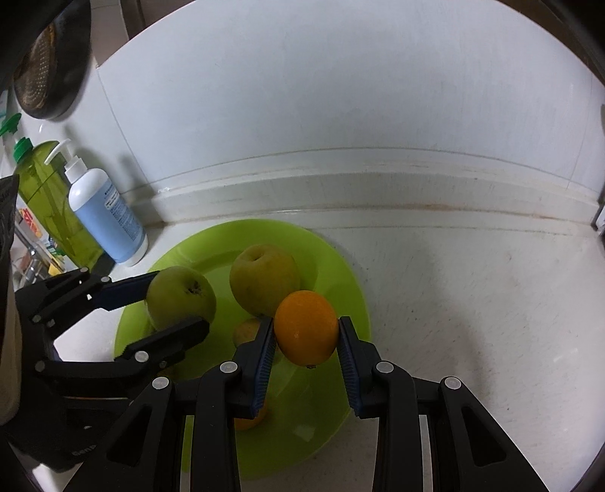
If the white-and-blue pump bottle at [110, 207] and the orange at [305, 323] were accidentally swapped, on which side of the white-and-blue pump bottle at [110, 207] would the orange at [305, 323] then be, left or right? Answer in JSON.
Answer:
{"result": "left"}
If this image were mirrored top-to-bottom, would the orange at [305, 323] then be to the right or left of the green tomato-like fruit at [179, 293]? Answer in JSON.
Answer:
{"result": "right"}
